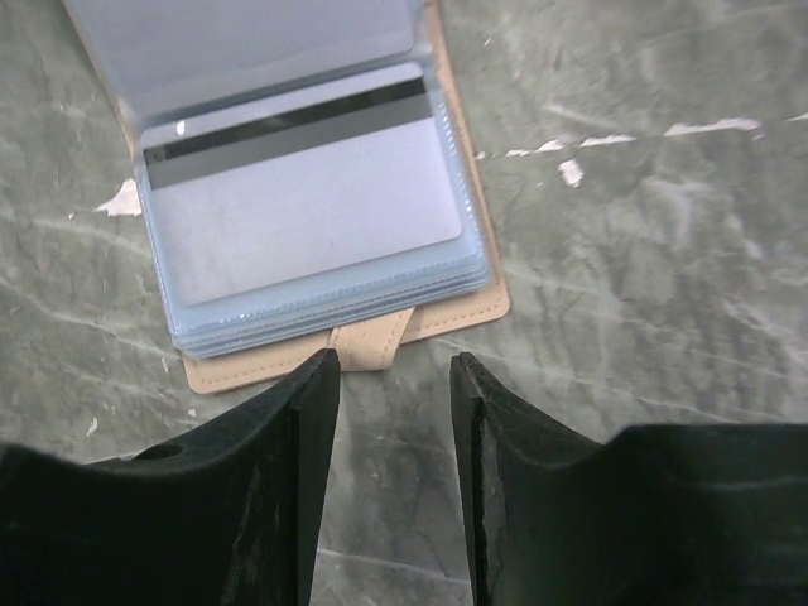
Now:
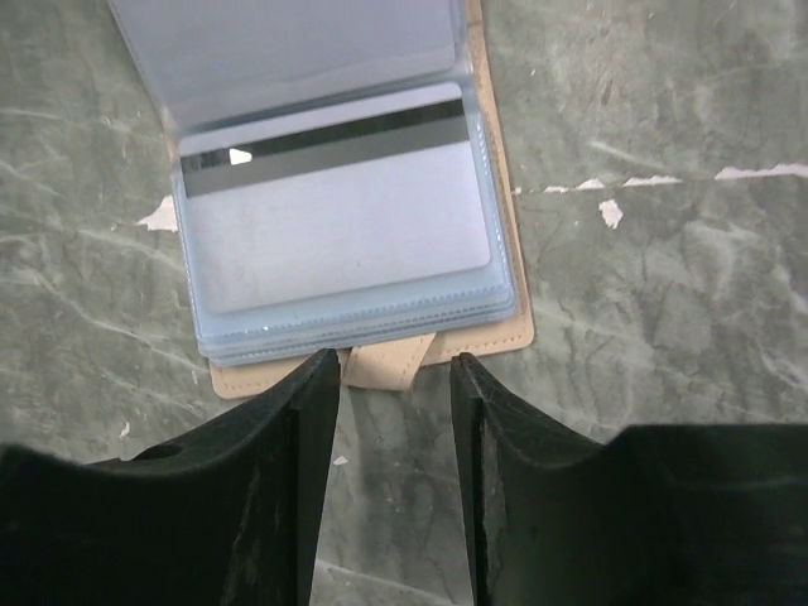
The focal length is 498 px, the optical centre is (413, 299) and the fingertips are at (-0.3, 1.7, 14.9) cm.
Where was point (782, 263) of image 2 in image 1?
[733, 212]
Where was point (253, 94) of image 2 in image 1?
[213, 77]
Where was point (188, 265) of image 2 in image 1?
[157, 258]
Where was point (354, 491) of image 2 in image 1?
[337, 469]
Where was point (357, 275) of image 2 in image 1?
[331, 256]
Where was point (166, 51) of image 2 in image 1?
[120, 39]
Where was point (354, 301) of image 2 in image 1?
[329, 281]
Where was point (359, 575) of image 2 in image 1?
[348, 556]
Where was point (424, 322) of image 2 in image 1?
[401, 296]
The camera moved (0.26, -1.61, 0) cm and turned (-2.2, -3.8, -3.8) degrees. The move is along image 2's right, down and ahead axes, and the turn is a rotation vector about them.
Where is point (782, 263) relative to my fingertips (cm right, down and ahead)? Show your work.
In image 1: (733, 212)
Lens distortion: small
Corrected for the turn = (733, 212) rotated by (2.2, 3.8, 3.8) degrees = (790, 211)
Disparity in y = 211 - 263 = -52 px
Pixels from centre = 211 - 299 = -88 px
Depth = (focal length * move down - pixels from centre * move ahead) / disparity = (498 * (-1.61) - (-88) * 0) / (-52) = (-801.78 - 0) / (-52) = -801.78 / (-52) = 15.4 cm
Right of the camera: about 11.6 cm
Down from the camera: about -1.1 cm
From the fingertips = (right, down, depth) - fingertips = (11.6, -1.1, 15.4) - (-0.3, 1.7, 14.9) = (11.9, -2.8, 0.5) cm
Is that point where the fingertips would close? no
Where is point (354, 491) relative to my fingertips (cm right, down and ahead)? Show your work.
In image 1: (337, 469)
Lens distortion: small
Corrected for the turn = (337, 469) rotated by (2.2, 3.8, 3.8) degrees = (361, 442)
Disparity in y = 442 - 491 = -49 px
Pixels from centre = 442 - 299 = 143 px
Depth = (focal length * move down - pixels from centre * move ahead) / disparity = (498 * (-1.61) - 143 * 0) / (-49) = (-801.78 - 0) / (-49) = -801.78 / (-49) = 16.4 cm
Right of the camera = (x - centre x) * depth / focal length = (354 - 413) * 16.4 / 498 = -1.9 cm
Down from the camera = (y - centre y) * depth / focal length = (491 - 299) * 16.4 / 498 = 6.3 cm
From the fingertips = (right, down, depth) - fingertips = (-1.9, 6.3, 16.4) - (-0.3, 1.7, 14.9) = (-1.6, 4.6, 1.5) cm
Is that point where the fingertips would close? no
